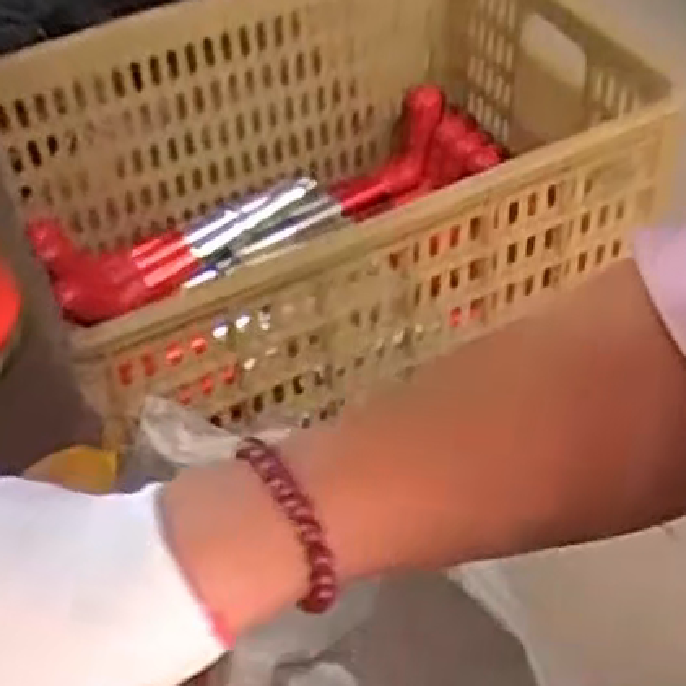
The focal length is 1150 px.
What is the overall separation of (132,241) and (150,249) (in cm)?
3.6

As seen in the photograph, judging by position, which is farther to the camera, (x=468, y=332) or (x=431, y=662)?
(x=468, y=332)

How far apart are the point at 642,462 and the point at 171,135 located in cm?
104.3

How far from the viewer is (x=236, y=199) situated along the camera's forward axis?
1446 mm

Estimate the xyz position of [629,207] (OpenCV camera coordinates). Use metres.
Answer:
(0.279, -0.131, 1.125)

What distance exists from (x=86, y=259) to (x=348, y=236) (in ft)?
1.554

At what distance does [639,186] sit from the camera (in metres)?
1.110

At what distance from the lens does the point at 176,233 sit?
1.412 metres

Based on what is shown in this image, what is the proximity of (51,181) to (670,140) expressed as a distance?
68.1 centimetres

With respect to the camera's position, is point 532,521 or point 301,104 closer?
point 532,521

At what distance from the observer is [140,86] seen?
1.311m

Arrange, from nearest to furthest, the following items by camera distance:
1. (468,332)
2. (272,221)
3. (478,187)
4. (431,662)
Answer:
(431,662) < (478,187) < (468,332) < (272,221)

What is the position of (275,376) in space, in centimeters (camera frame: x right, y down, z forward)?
(-6.0, 3.1, 104.4)

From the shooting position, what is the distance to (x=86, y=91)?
1298 mm

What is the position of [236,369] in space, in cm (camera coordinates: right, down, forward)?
(-9.3, 2.4, 101.9)

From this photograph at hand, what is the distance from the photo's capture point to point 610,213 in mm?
1120

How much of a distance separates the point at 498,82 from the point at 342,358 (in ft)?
1.566

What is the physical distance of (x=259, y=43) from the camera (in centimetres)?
135.8

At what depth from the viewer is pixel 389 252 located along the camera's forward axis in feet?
3.290

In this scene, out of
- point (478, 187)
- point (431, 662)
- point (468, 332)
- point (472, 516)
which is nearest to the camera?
point (472, 516)

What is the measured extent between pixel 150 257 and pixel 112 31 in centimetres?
26.5

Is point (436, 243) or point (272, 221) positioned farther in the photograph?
point (272, 221)

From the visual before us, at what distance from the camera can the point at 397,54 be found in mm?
1415
